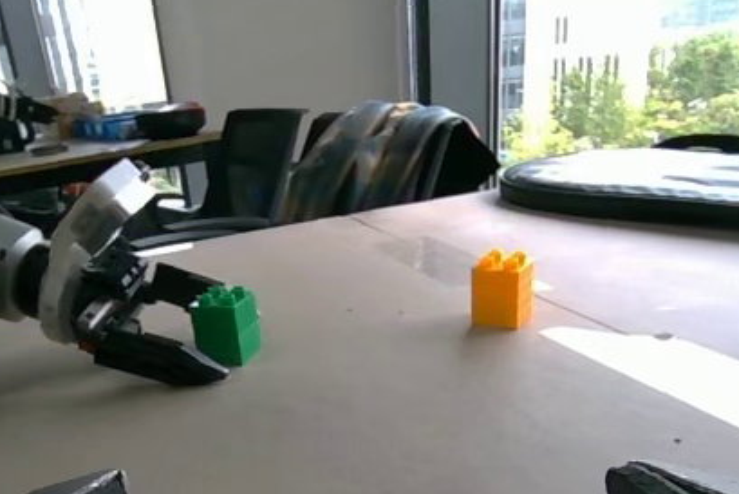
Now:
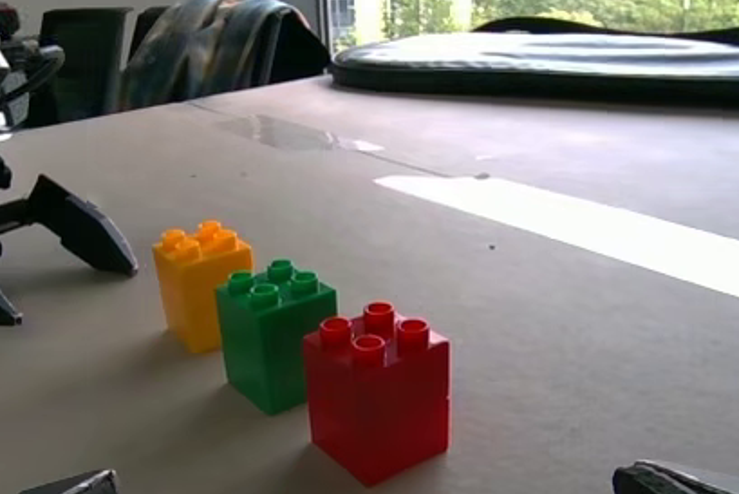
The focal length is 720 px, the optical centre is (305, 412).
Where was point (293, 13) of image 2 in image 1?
[464, 123]
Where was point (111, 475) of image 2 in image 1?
on the gripper
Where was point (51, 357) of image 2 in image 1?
out of view
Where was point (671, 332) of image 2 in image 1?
out of view
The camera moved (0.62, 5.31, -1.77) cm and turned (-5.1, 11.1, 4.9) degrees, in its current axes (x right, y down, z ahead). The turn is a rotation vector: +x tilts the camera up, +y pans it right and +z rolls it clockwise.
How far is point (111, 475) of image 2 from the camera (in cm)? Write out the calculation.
In image 1: it moves with the camera, so can't triangulate
Depth ≈ 10.1 cm
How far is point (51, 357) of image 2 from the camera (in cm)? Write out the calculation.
In image 1: out of view, so can't triangulate
Depth ≈ 28.9 cm
